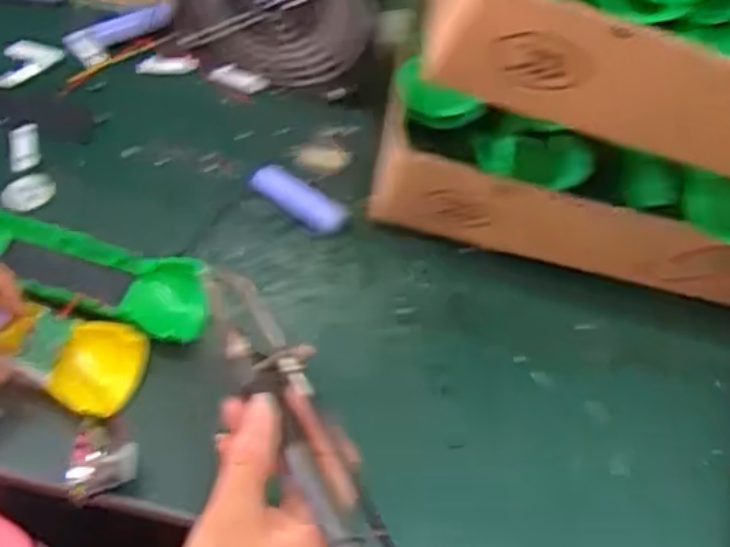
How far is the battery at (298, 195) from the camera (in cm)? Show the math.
Opposite edges: (254, 172), (343, 228)
Real size ≈ 7.2 cm
Apparent size = √((343 − 254)² + (228 − 172)²) = 105 px
Focal length ≈ 860 px
Distance = focal length × real size ÷ apparent size = 860 × 7.2 ÷ 105 = 59.0 cm
